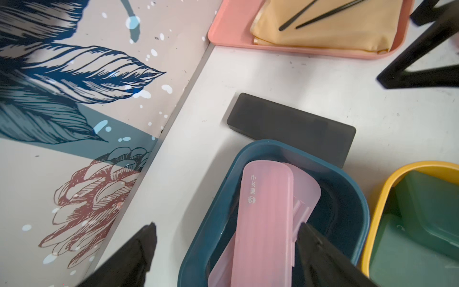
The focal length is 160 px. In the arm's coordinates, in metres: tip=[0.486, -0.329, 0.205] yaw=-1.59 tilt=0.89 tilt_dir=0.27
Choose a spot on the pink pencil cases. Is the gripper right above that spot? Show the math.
Pink pencil cases: pixel (265, 211)
Where the gripper would land: (262, 216)
Gap right in the picture ≈ 0.005 m
Gap up in the picture ≈ 0.007 m
Picture right, in the arm's axes = (cos(yaw), sin(yaw)) = (cos(-1.59), sin(-1.59)) = (-0.019, -1.000)
Picture up, in the arm's axes = (-sin(yaw), cos(yaw)) = (1.000, -0.019)
Move = gap right * picture right + gap up * picture up = 0.005 * (-0.019, -1.000) + 0.007 * (1.000, -0.019) = (0.007, -0.005) m
Goal = tip + move = (0.486, -0.329) + (0.007, -0.005) = (0.493, -0.334) m
Length of the move = sqrt(0.007^2 + (-0.005)^2) = 0.009 m
Lined up (within 0.02 m)? 0.009 < 0.02, so yes
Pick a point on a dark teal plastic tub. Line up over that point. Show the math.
Dark teal plastic tub: pixel (358, 198)
Where the gripper would land: (262, 216)
Gap right in the picture ≈ 0.109 m
Gap up in the picture ≈ 0.019 m
Picture right, in the arm's axes = (cos(yaw), sin(yaw)) = (cos(-1.59), sin(-1.59)) = (-0.019, -1.000)
Picture up, in the arm's axes = (-sin(yaw), cos(yaw)) = (1.000, -0.019)
Move = gap right * picture right + gap up * picture up = 0.109 * (-0.019, -1.000) + 0.019 * (1.000, -0.019) = (0.017, -0.109) m
Goal = tip + move = (0.486, -0.329) + (0.017, -0.109) = (0.503, -0.438) m
Length of the move = sqrt(0.017^2 + (-0.109)^2) = 0.110 m
Already lined up (within 0.02 m)? 0.110 >= 0.02, so no
